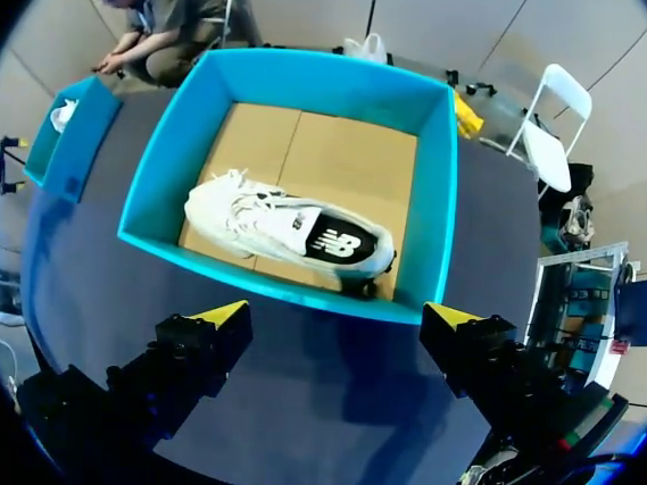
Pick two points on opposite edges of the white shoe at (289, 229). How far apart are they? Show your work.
Real size: about 7.2 cm
Opposite edges: (278, 260), (302, 197)
Size in the image = sqrt((302 - 278)^2 + (260 - 197)^2) = 67 px
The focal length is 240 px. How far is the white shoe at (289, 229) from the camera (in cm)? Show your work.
Distance from the camera = focal length * real size / size in the image = 240 * 7.2 / 67 = 25.8 cm
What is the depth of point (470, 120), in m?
1.159
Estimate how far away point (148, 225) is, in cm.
25.3
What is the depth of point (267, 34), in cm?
119.2
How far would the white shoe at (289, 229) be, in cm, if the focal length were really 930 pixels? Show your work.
Distance from the camera = focal length * real size / size in the image = 930 * 7.2 / 67 = 99.9 cm
